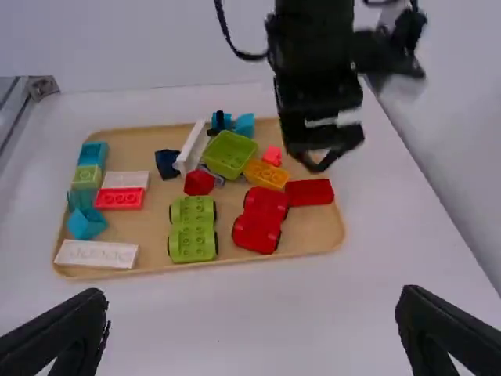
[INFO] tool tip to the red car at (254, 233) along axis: 257 mm
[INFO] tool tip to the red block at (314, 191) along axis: 326 mm
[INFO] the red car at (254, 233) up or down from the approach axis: Down
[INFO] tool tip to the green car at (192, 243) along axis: 249 mm
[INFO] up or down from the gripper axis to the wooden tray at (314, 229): Down
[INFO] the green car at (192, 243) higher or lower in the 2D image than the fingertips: Higher
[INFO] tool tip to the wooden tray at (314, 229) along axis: 290 mm
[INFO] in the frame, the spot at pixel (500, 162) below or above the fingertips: Above
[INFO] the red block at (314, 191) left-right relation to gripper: Right
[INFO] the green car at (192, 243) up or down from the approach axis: Down
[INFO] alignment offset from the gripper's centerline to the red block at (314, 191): Right by 87 mm and down by 119 mm
